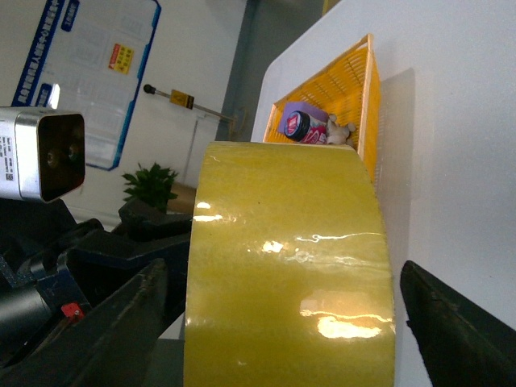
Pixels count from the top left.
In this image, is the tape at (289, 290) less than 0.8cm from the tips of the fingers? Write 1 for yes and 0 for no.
0
